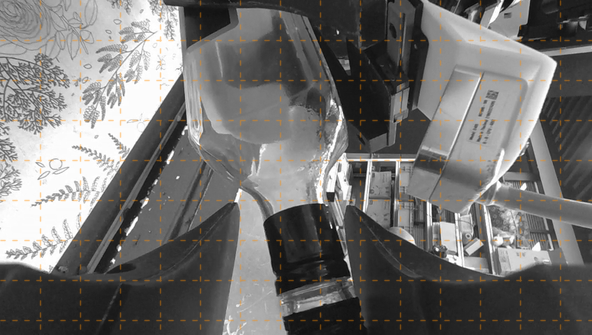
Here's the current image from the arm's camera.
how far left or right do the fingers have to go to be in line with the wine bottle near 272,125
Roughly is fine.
Left 8 mm.
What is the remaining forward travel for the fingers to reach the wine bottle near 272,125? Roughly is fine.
8 mm.
